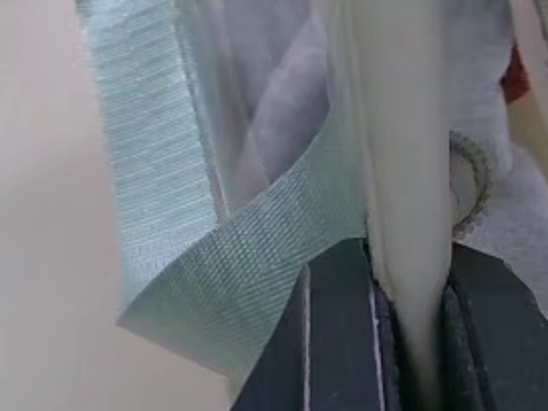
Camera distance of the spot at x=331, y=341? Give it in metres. 0.069 m
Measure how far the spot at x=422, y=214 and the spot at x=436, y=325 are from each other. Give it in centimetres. 1.1 cm
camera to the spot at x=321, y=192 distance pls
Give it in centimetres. 10.4 cm
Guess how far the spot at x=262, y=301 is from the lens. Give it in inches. 4.5 in
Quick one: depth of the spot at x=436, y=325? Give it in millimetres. 78 mm
